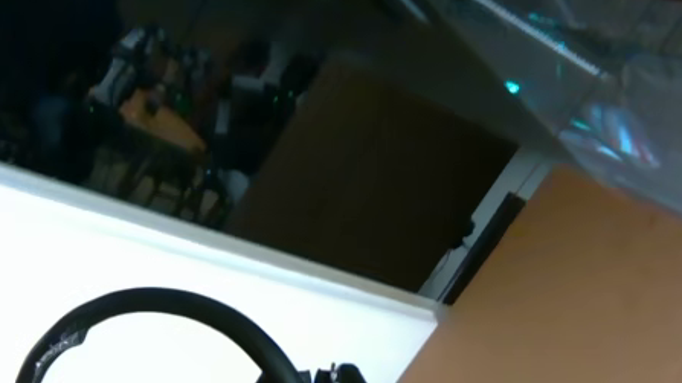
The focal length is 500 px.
Identify the one closer to the camera: the spot at x=478, y=237 or the spot at x=179, y=170. the spot at x=179, y=170
What's the depth of the spot at x=209, y=45 in this frame (centimeters)? 66.8 cm
camera to the spot at x=572, y=339 distance pls
I need it in centimeters. 89.7 cm
What's the depth to the spot at x=556, y=244 (centimeters)? 97.2 cm
is the spot at x=450, y=165 closer than 180 cm to the camera yes
Determine whether the spot at x=467, y=196 is positioned at a distance of less than 50 cm from the camera. no
